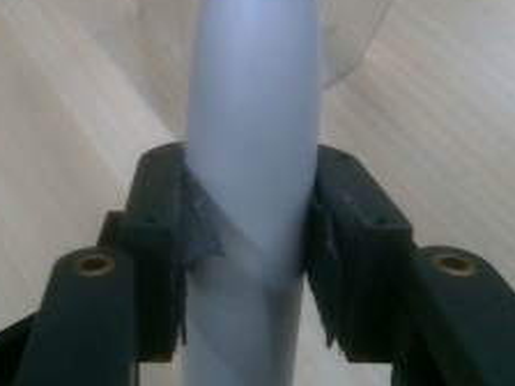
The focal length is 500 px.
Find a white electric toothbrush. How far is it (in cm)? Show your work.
Location: (254, 109)
Endpoints: (188, 146), (317, 153)
Size in the image = √((317 - 188)² + (153 - 146)²) = 129 px
Physical size ≈ 2.3 cm
Depth = focal length · physical size / size in the image = 500 · 2.3 / 129 = 8.9 cm
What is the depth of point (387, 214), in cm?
7.5
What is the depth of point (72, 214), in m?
0.22
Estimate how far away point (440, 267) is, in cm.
6.7
